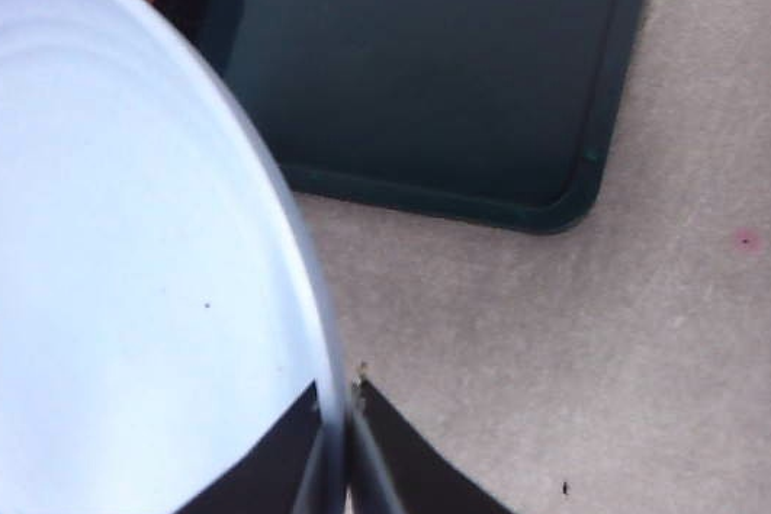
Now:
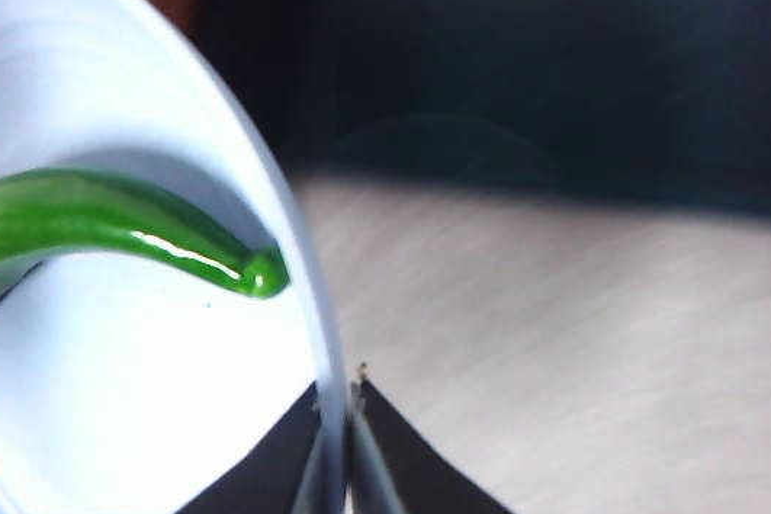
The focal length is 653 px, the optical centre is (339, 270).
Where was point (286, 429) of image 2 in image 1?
on the gripper
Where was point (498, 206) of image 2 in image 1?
[362, 208]
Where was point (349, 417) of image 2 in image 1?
on the gripper
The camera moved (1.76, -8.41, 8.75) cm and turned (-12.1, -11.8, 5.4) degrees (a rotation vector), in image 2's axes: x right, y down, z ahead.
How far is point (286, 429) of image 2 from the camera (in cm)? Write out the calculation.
Match in image 1: it moves with the camera, so can't triangulate
Estimated depth ≈ 10.6 cm
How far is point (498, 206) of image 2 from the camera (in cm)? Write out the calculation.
Match in image 1: (362, 208)
Lens distortion: small
Without the rotation = (362, 208) rotated by (12.1, 11.8, -5.4) degrees = (491, 51)
Disparity in y = 51 - 206 = -155 px
Pixels from centre = 51 - 270 = -219 px
Depth = (focal length × move down - pixels from centre × move ahead) / disparity = (653 × (-8.41) - (-219) × 8.75) / (-155) = (-5491.73 - (-1916.25)) / (-155) = -3575.48 / (-155) = 23.1 cm
